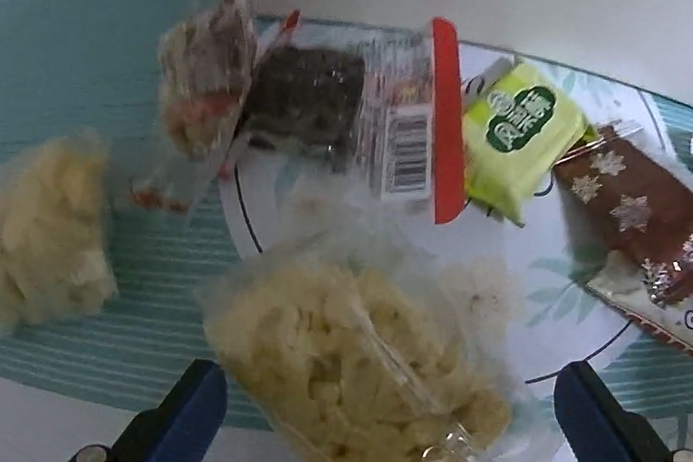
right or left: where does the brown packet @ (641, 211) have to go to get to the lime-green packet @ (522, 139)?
left
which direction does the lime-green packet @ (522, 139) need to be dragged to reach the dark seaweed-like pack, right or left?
left
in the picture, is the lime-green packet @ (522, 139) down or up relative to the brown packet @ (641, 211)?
up
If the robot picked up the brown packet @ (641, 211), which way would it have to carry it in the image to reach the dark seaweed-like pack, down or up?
up
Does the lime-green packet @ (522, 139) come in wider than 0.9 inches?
yes
